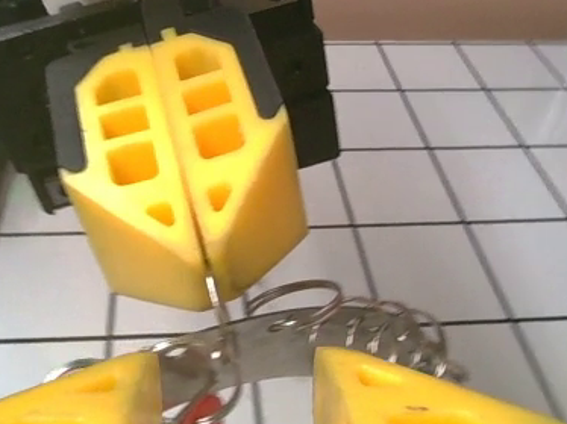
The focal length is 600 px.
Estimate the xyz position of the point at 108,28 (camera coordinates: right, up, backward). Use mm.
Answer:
(-48, 50, -156)

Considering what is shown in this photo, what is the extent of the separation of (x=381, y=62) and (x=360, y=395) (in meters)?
0.676

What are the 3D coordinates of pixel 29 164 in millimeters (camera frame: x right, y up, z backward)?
(-76, 14, -172)

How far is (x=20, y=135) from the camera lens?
16.5 cm

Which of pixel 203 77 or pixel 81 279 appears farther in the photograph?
pixel 81 279

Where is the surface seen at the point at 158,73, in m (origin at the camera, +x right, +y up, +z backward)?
(-0.029, 0.032, -0.136)

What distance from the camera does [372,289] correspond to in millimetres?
480

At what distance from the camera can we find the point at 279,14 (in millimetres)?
177

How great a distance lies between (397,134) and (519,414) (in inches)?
22.27

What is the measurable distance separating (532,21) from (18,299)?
2.427ft

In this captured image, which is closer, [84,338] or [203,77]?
[203,77]

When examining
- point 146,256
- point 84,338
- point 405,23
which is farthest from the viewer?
point 405,23

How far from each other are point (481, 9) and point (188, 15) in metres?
0.744

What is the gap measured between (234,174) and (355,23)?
0.714 meters

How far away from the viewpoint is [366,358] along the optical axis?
0.289 ft

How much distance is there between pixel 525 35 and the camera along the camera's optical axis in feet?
2.759

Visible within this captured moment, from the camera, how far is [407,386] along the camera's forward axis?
3.13 inches

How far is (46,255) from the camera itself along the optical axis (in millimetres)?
466

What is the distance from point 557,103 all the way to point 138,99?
2.157 feet

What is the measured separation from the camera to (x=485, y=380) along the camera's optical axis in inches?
17.27

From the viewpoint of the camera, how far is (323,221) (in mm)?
527

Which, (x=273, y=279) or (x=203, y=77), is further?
(x=273, y=279)

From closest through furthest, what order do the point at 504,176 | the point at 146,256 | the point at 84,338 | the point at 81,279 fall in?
the point at 146,256
the point at 84,338
the point at 81,279
the point at 504,176
